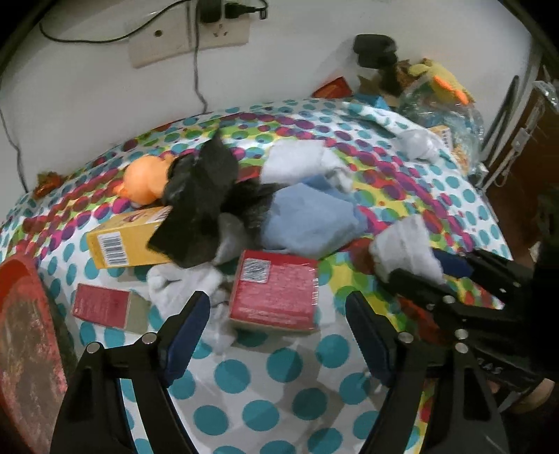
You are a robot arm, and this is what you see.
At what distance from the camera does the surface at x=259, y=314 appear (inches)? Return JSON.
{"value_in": 4.1}
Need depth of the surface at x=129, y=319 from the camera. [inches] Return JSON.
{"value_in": 4.4}
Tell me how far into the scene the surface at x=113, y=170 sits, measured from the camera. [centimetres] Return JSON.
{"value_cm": 22.2}
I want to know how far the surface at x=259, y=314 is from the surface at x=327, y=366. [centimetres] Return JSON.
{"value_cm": 7.0}
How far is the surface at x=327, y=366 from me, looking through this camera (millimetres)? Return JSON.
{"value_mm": 128}
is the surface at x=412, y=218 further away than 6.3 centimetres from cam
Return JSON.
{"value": true}
